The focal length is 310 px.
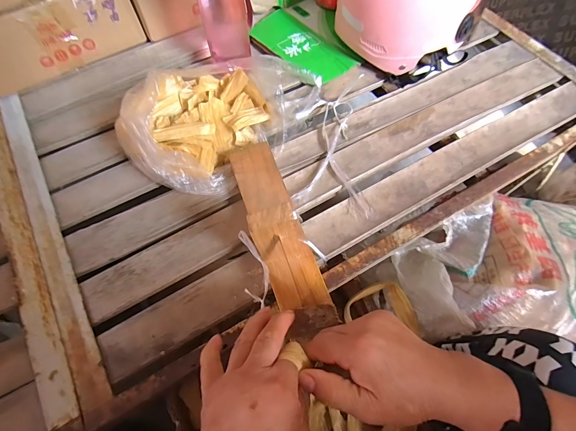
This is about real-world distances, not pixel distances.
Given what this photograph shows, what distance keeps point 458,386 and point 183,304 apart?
0.969 feet

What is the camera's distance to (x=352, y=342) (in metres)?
0.231

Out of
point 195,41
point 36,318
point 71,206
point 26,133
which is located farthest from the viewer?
point 195,41

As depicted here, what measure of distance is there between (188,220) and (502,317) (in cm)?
45.4

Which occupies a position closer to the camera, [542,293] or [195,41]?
[542,293]

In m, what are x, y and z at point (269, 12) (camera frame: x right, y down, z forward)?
(-0.035, -0.396, 0.620)

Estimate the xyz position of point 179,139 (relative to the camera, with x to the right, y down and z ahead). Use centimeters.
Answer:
(-15.2, -10.7, 44.1)

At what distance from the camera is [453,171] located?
0.446 meters

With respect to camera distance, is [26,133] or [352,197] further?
[26,133]

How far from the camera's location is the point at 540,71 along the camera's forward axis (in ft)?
1.830

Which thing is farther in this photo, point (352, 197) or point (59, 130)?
point (59, 130)

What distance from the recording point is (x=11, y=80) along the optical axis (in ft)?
1.748

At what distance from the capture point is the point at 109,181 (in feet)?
1.497

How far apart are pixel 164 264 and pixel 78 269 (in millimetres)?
111

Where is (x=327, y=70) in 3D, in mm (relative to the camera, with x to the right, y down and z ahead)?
(69, -251, 543)

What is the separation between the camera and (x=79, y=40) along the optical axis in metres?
0.537

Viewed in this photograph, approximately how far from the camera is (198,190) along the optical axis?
418 mm

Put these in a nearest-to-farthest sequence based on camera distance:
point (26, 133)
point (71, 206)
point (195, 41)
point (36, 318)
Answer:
point (36, 318)
point (71, 206)
point (26, 133)
point (195, 41)

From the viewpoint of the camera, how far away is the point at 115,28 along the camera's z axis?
0.552 meters

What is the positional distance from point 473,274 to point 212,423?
0.412 m

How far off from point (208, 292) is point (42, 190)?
297 mm

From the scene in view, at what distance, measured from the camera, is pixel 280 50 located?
562 millimetres

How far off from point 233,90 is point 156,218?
227mm
